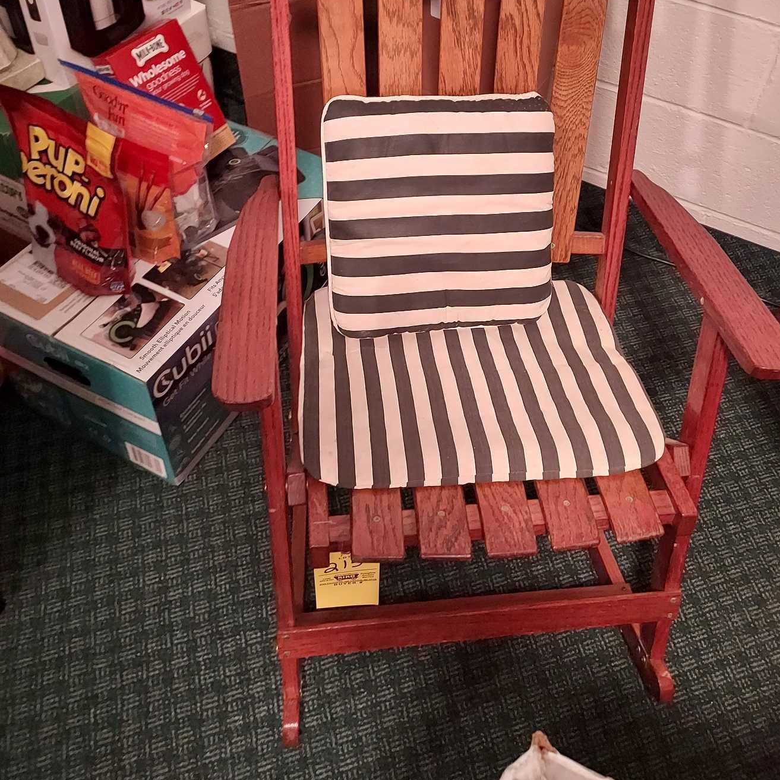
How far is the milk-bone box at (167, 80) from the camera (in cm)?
158.6
